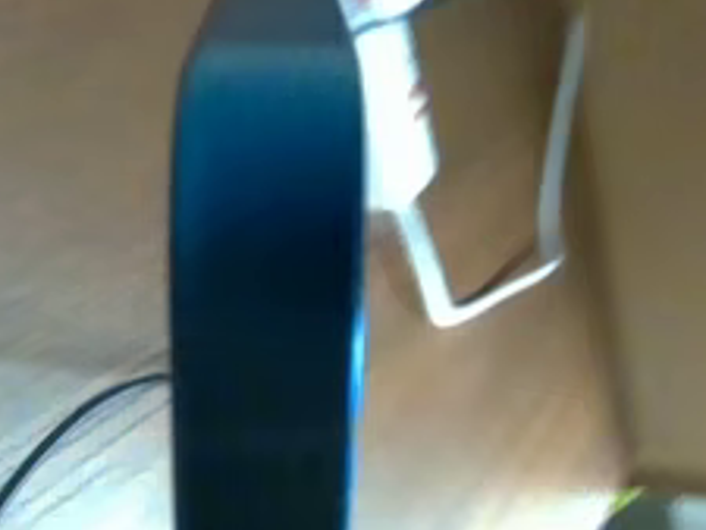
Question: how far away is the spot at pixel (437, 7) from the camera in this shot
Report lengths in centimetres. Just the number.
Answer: 68.3

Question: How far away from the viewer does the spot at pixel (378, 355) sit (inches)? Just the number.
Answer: 23.2

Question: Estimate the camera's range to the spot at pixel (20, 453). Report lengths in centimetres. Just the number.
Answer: 36.2

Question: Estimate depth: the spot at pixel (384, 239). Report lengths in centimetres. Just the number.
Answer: 60.3

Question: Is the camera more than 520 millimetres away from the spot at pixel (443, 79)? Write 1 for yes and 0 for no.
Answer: 1

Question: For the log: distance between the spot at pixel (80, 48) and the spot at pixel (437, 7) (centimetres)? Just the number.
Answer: 33.2

